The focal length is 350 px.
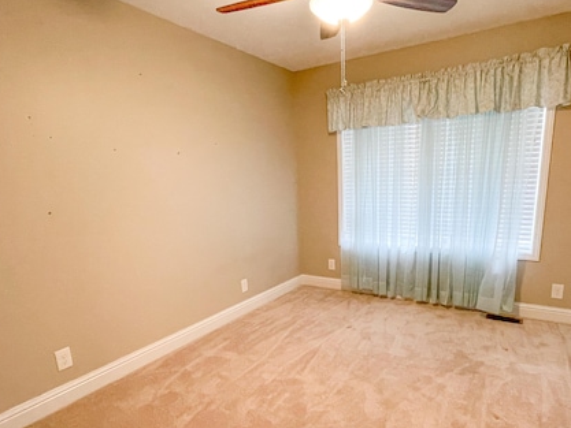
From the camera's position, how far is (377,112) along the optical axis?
3350 mm

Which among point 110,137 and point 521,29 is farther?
point 521,29

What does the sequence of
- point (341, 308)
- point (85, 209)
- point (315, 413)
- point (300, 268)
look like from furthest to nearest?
1. point (300, 268)
2. point (341, 308)
3. point (85, 209)
4. point (315, 413)

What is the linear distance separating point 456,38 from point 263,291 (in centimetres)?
283

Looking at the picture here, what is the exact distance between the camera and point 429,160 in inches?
123

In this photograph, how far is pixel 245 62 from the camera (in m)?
3.33

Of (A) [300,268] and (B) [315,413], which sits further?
(A) [300,268]

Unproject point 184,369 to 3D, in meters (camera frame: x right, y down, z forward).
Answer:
(-0.69, 1.08, 2.33)

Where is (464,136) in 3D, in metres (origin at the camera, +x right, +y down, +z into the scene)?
(1.53, -0.64, 2.95)

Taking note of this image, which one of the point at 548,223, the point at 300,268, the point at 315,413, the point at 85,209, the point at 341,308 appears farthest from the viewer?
the point at 300,268

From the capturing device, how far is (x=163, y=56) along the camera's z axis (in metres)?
2.65

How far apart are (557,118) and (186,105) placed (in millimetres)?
2820

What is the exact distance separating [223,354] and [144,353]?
0.55m

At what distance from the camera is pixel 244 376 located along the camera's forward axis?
220 centimetres

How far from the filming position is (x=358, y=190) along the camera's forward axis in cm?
355

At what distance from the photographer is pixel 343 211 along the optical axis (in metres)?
3.75

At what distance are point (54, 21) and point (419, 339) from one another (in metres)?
3.06

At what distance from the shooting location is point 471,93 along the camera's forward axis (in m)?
2.85

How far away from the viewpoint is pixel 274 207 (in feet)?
12.1

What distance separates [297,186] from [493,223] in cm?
202

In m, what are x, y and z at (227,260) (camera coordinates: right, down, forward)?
(-0.50, 0.44, 3.14)

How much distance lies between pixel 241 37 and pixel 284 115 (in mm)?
974
